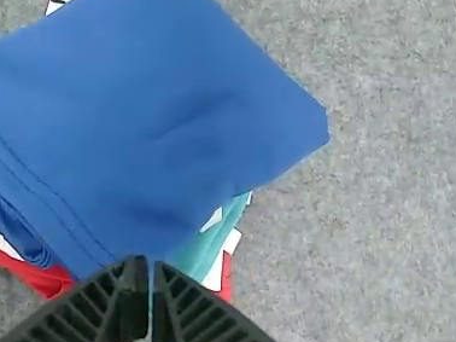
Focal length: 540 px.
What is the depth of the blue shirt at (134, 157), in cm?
28.1
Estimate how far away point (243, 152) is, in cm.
27.0
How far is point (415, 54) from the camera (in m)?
0.443
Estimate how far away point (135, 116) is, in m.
0.271
